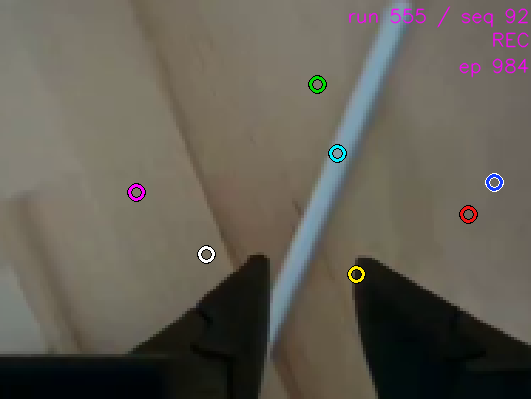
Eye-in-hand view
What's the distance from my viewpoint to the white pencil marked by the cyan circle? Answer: 147 millimetres
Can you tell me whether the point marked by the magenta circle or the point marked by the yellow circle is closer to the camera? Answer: The point marked by the yellow circle
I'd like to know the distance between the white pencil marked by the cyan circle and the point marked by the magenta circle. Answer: 79 millimetres
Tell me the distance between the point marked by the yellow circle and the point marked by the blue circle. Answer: 72 millimetres
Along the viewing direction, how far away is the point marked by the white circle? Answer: 162 millimetres
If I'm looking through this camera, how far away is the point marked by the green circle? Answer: 146 millimetres
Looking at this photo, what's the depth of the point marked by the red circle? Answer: 142 millimetres
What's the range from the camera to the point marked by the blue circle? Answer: 139 millimetres
